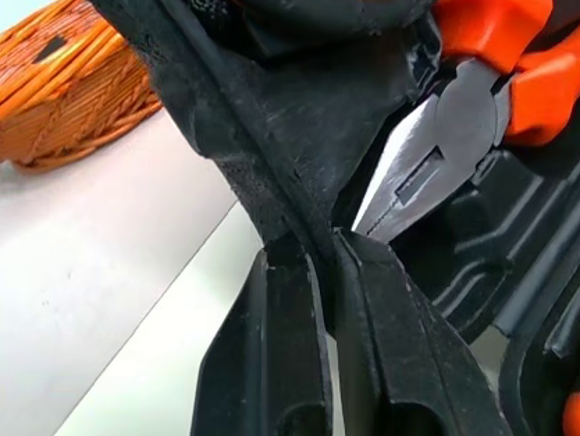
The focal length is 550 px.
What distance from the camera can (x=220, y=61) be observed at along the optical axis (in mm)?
81

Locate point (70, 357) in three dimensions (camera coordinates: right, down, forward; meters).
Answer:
(-0.089, 0.056, 0.218)

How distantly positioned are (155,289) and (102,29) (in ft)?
0.55

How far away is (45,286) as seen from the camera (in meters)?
0.26

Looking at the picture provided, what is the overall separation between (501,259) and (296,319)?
0.228 ft

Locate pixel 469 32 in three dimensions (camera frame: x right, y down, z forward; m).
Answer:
(0.038, -0.039, 0.117)

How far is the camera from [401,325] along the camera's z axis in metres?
0.07

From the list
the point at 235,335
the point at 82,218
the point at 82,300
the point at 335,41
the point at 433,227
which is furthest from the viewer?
the point at 82,218

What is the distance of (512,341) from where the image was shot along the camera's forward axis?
4.45 inches

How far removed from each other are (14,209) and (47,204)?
0.110 feet

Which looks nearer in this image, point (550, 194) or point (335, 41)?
point (335, 41)

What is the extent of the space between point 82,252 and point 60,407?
0.298ft

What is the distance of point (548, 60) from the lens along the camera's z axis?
0.13m

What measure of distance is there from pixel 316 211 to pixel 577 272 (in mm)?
63

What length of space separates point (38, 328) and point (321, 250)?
19.4 centimetres

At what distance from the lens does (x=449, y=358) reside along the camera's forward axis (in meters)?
0.07

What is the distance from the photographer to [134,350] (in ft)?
0.67

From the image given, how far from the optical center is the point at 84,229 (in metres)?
0.29

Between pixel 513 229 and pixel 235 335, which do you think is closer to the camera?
pixel 235 335

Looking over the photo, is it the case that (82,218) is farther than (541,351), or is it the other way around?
(82,218)

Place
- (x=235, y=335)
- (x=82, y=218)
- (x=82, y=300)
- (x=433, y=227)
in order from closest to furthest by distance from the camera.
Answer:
(x=235, y=335) → (x=433, y=227) → (x=82, y=300) → (x=82, y=218)

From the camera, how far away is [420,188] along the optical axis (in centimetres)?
11.6

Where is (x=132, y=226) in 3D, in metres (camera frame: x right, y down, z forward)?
(-0.077, 0.004, 0.267)
